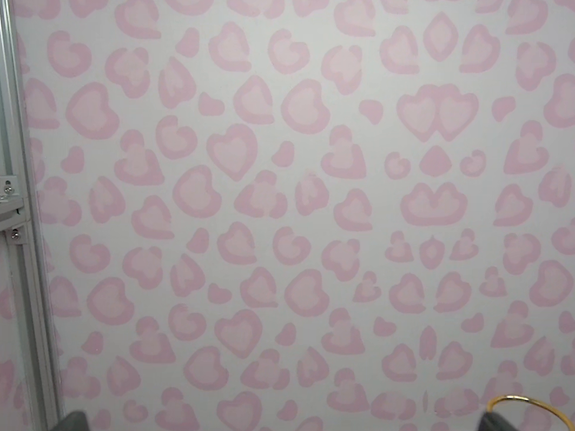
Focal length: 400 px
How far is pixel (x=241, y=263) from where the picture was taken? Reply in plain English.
60.3 cm.

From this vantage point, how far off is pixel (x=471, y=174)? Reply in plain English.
Estimated at 60.4 cm.

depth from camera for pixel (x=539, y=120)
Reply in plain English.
59.6 cm, roughly.

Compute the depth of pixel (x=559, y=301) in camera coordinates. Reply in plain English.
About 64.8 cm.

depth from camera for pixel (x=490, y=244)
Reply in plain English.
Estimated at 62.4 cm.

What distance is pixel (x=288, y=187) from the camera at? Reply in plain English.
About 58.8 cm from the camera.

